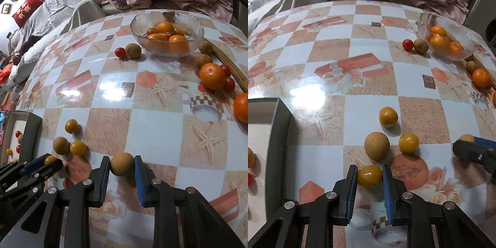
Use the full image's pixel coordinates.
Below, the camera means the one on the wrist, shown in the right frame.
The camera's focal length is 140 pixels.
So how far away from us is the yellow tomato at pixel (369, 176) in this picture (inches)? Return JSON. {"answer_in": 4.2}
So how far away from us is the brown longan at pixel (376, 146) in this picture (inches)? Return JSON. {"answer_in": 5.0}
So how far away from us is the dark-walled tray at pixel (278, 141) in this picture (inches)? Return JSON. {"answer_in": 4.8}
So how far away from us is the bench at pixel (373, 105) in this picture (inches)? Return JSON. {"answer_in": 6.4}
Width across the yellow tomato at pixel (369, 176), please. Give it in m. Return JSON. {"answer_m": 0.021}
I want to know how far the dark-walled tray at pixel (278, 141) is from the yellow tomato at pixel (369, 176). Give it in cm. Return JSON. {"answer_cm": 9.9}
